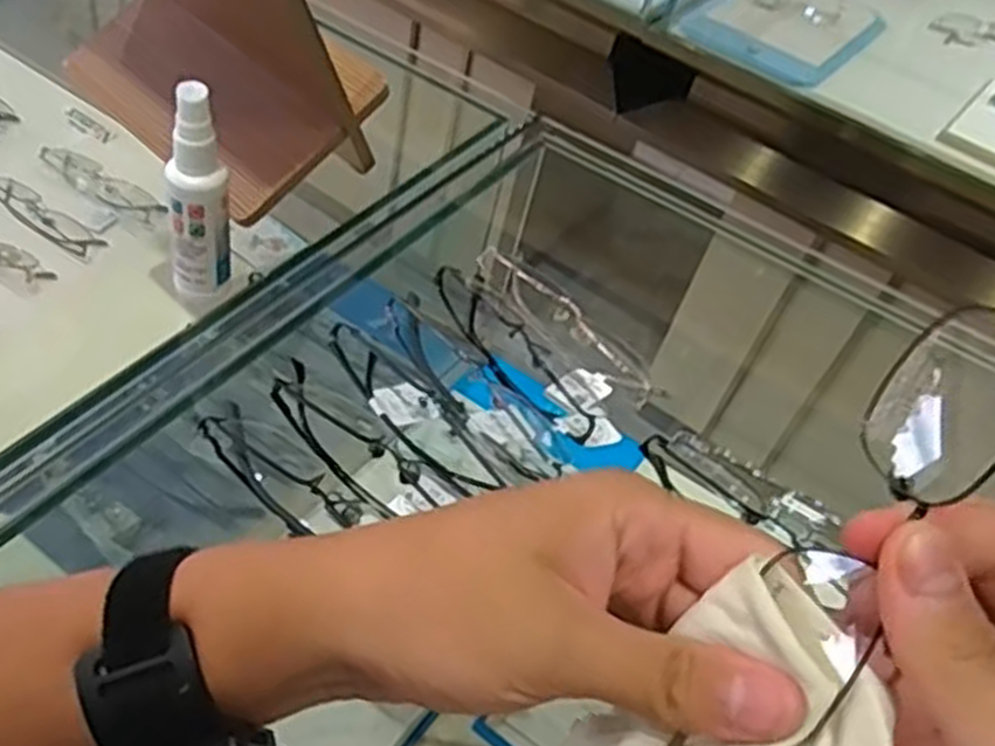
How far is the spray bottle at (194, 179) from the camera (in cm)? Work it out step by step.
Endpoints: (191, 79), (202, 304)
Real size ≈ 11.0 cm
Apparent size = sqrt((202 - 191)^2 + (304 - 79)^2) = 225 px
Focal length ≈ 920 px
Depth = focal length * real size / apparent size = 920 * 11.0 / 225 = 45.0 cm
